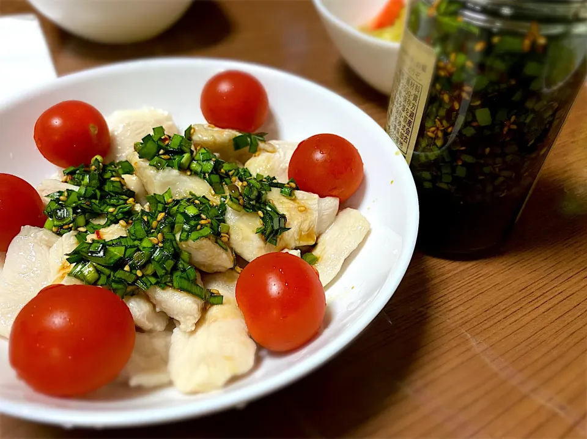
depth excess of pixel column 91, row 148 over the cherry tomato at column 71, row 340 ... 7 centimeters.
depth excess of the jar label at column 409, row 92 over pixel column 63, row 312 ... 4 centimeters.
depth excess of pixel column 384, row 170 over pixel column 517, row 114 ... 3 centimeters.
